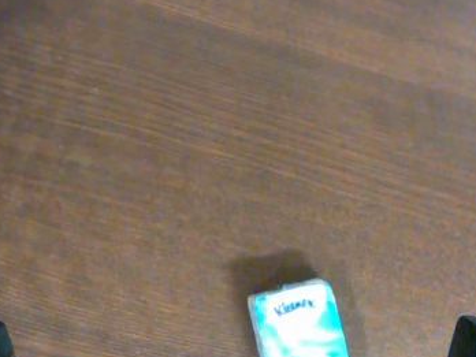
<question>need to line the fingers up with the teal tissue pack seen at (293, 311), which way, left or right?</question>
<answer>right</answer>
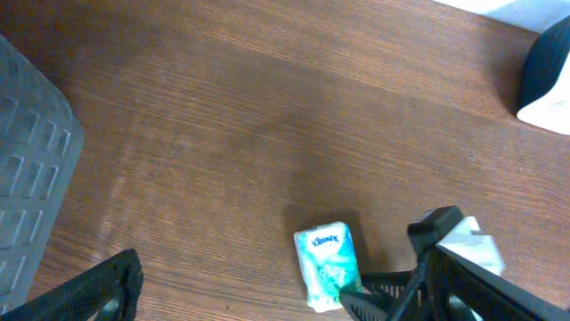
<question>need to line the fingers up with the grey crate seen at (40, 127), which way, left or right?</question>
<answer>left</answer>
